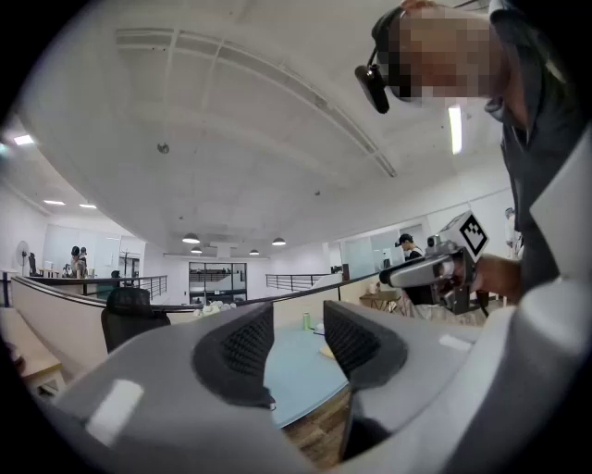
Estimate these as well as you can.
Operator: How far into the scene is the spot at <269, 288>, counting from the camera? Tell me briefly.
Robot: It's roughly 6.31 m from the lens.
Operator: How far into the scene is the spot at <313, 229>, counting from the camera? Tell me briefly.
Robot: It's roughly 5.16 m from the lens.
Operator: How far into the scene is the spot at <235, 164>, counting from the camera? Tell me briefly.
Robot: It's roughly 2.72 m from the lens.
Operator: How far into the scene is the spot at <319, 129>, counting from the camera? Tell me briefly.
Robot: It's roughly 2.17 m from the lens.
